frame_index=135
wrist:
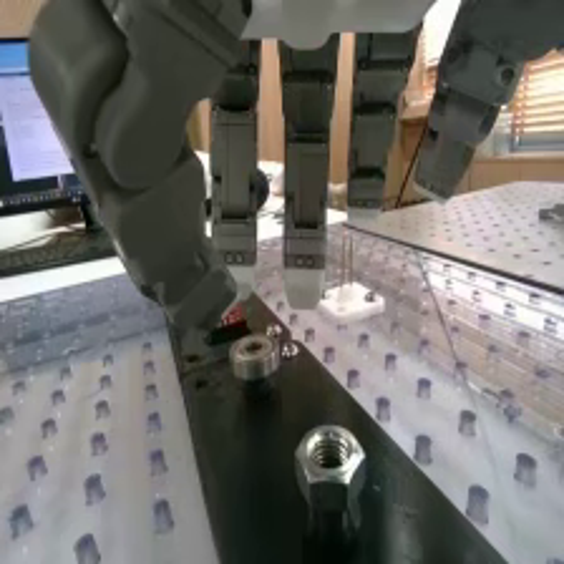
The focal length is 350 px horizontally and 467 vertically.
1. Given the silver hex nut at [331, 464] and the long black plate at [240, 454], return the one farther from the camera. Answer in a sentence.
The long black plate sits farther back.
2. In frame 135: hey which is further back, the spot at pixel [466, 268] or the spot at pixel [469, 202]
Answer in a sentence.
It's the spot at pixel [469, 202].
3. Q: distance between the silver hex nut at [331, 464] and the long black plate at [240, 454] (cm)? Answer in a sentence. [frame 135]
My estimate is 4.2 centimetres.
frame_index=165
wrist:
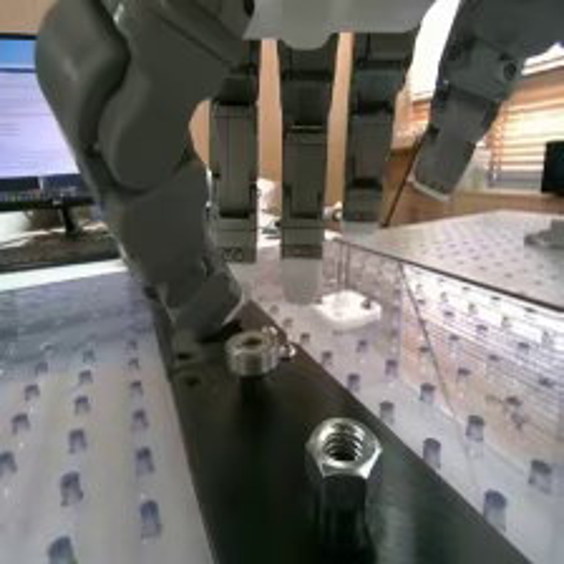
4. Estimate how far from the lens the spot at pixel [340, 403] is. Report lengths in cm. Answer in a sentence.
It's roughly 14.3 centimetres from the lens.
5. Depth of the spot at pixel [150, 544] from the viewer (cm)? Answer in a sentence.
The spot at pixel [150, 544] sits about 10.1 centimetres away.
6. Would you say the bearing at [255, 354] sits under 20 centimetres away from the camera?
Yes
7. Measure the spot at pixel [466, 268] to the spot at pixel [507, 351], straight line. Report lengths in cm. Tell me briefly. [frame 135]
Roughly 12.1 centimetres.
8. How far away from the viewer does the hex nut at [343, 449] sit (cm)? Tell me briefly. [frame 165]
Maybe 9.7 centimetres.
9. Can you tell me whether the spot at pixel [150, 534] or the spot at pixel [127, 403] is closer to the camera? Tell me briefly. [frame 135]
The spot at pixel [150, 534].
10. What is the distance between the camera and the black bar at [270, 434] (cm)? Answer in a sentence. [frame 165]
That's 12.9 centimetres.
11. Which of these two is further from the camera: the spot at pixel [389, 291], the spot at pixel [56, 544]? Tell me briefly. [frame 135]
The spot at pixel [389, 291], I'd say.
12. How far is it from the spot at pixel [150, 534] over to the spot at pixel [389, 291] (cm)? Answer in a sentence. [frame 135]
My estimate is 20.6 centimetres.
